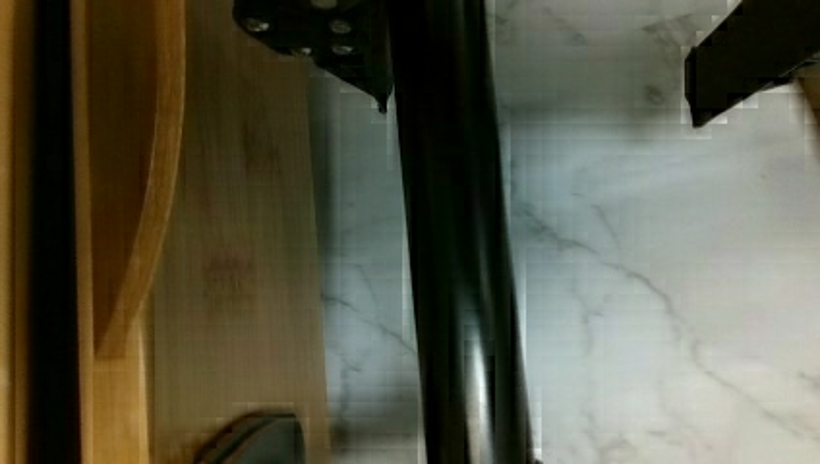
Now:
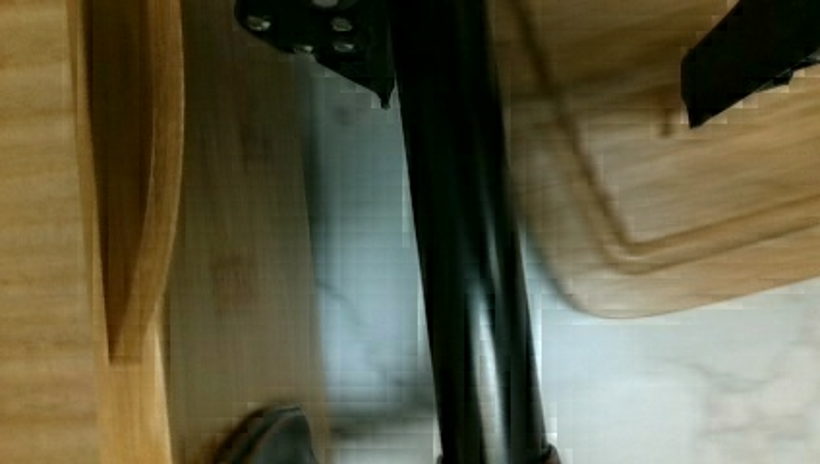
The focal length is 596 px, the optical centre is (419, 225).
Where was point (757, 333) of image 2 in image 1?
out of view
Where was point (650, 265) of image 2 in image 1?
out of view
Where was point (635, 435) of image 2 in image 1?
out of view
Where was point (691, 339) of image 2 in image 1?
out of view
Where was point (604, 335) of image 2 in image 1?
out of view
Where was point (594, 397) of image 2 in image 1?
out of view
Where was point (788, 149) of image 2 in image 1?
out of view
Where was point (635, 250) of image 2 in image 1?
out of view
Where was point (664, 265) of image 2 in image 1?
out of view
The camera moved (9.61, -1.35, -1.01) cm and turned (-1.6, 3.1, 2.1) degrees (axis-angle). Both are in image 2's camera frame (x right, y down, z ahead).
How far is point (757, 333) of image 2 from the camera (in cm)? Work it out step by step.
Match in image 1: out of view, so can't triangulate
Estimated depth ≈ 19.8 cm
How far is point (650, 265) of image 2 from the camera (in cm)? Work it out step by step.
Match in image 1: out of view, so can't triangulate
Estimated depth ≈ 18.7 cm
